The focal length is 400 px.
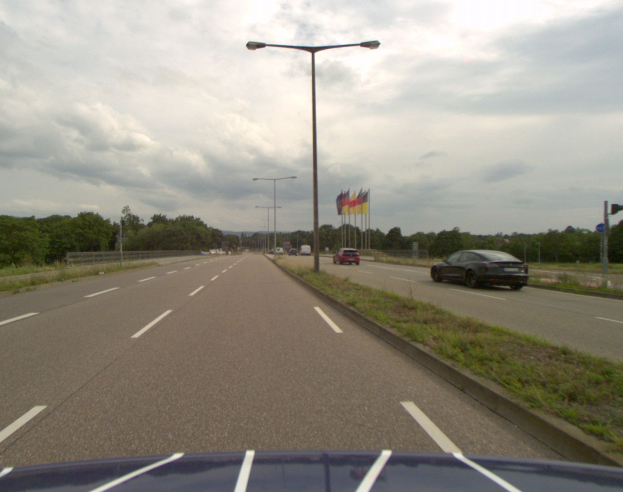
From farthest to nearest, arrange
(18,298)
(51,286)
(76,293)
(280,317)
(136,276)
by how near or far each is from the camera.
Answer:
(136,276), (51,286), (76,293), (18,298), (280,317)

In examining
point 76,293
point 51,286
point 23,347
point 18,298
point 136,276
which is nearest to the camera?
point 23,347

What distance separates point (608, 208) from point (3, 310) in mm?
22097

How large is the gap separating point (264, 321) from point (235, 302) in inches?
121

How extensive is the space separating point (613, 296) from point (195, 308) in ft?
42.7

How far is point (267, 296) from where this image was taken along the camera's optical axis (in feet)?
42.2

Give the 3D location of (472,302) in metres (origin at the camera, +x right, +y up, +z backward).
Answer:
(4.44, -1.62, -12.42)

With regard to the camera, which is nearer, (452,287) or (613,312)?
(613,312)

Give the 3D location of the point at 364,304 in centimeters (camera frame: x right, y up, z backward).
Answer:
(110, -133, -954)

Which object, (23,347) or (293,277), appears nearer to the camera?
(23,347)

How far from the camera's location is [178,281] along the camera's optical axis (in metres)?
18.6

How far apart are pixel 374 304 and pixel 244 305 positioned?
3695 millimetres

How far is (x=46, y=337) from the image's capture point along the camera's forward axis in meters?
7.09

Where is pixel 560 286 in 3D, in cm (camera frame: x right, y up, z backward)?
(916, -152, -1694)

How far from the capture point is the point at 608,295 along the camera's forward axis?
47.3 feet

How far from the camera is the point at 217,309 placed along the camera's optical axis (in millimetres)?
10577

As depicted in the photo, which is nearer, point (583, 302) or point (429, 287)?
point (583, 302)

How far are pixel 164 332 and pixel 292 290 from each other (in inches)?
282

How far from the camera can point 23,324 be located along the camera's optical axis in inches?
328

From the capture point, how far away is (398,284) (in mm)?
17510

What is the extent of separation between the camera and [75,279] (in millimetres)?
18741

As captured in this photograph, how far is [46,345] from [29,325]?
2.41 meters

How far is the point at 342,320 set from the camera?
29.1ft
